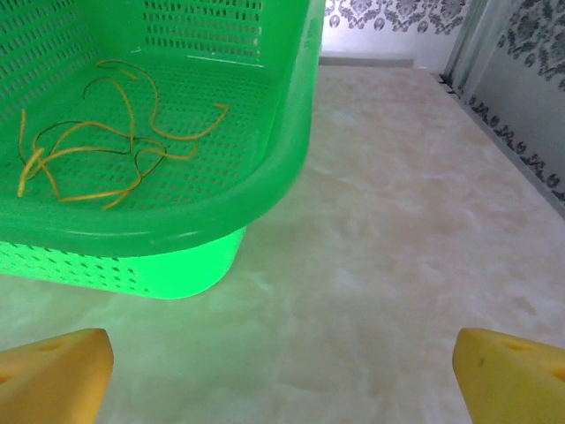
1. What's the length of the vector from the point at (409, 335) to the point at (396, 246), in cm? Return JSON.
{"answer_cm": 6.5}
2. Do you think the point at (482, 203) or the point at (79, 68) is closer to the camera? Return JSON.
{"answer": "point at (482, 203)"}
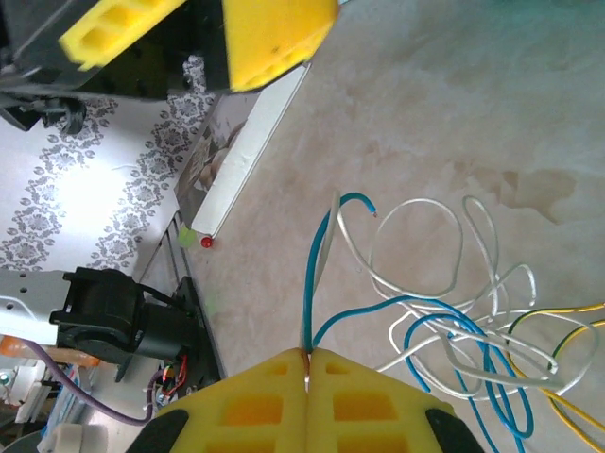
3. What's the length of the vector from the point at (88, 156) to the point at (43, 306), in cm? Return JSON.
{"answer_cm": 35.3}
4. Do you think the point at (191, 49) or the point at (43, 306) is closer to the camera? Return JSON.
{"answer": "point at (191, 49)"}
